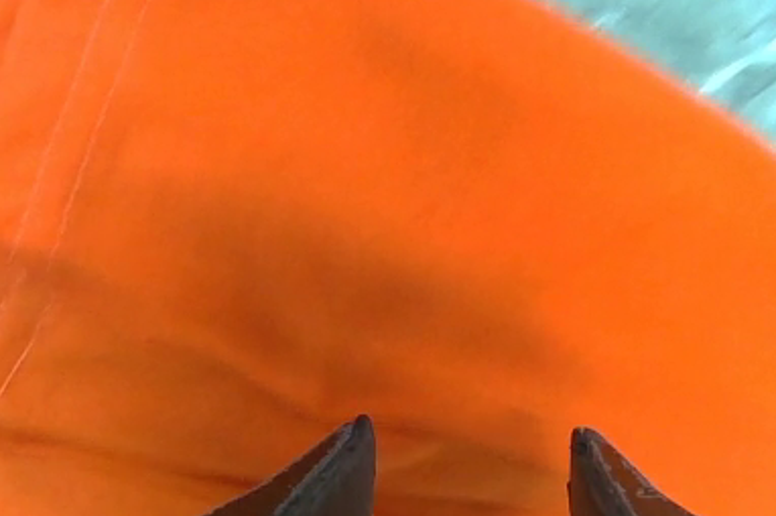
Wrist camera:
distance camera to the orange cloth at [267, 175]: 15.7 cm
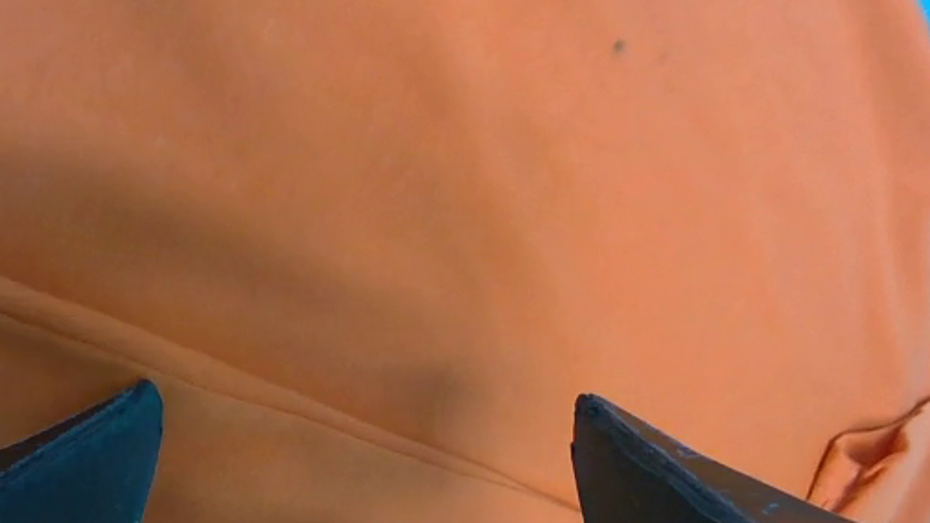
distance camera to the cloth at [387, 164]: 17.5 cm
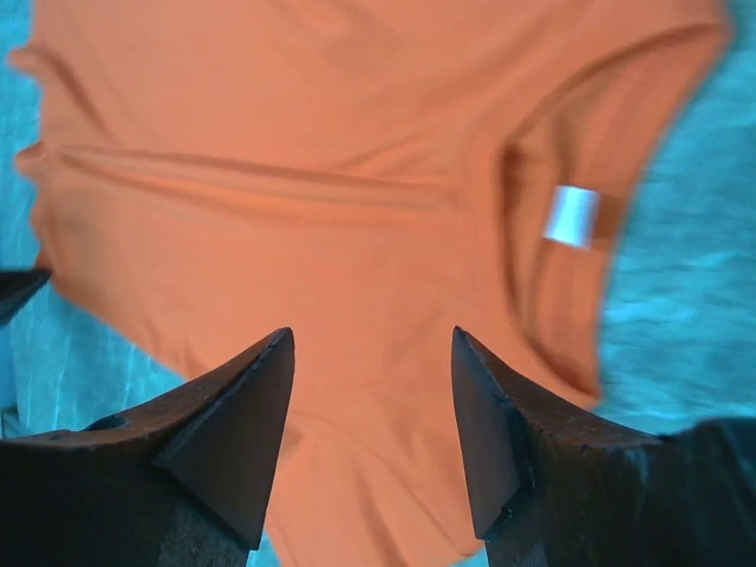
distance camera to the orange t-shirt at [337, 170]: 29.9 cm
